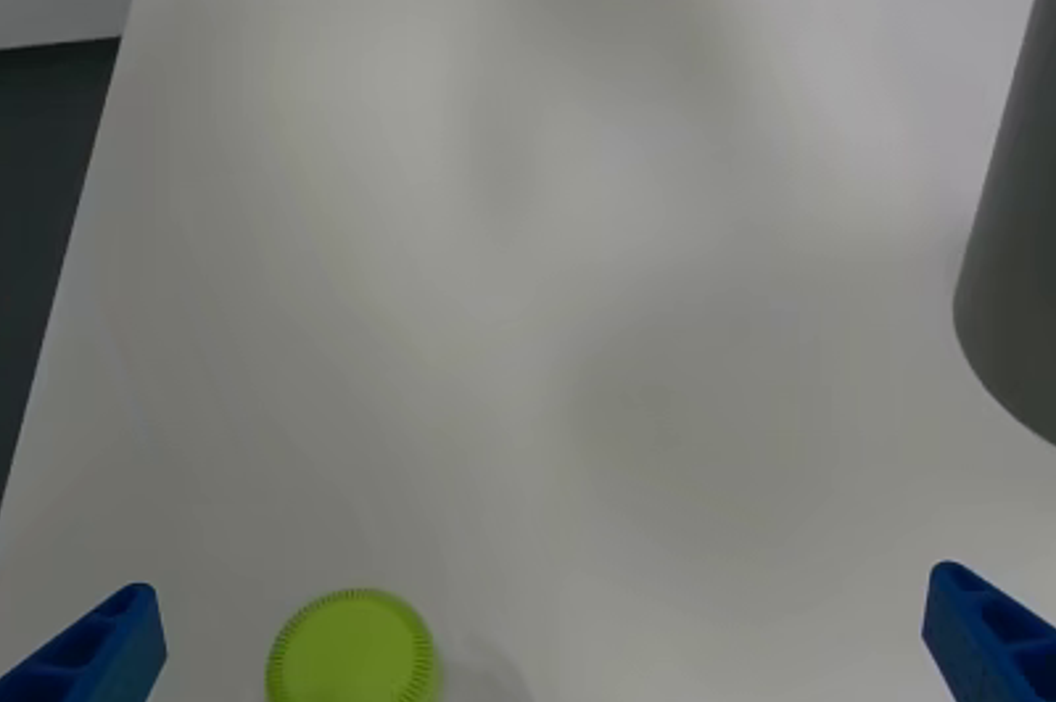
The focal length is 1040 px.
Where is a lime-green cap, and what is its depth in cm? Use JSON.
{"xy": [349, 679], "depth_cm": 18.3}
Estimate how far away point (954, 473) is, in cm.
44.5
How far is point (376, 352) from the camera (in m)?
0.490
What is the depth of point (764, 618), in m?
0.404
